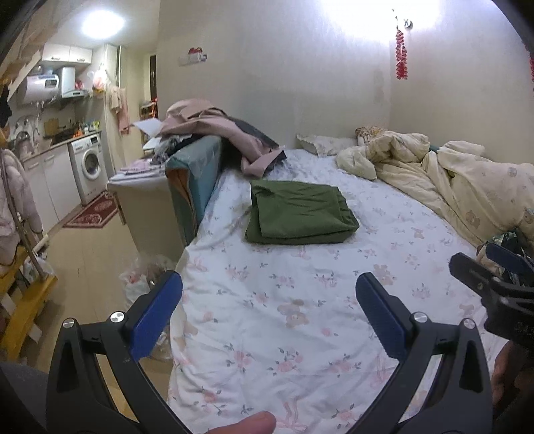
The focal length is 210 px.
<question>Locate a bed with one point.</question>
<answer>[267, 317]</answer>
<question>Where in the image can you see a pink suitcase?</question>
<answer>I can't see the pink suitcase here.</answer>
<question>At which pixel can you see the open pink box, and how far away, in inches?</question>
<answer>This photo doesn't show any open pink box.</answer>
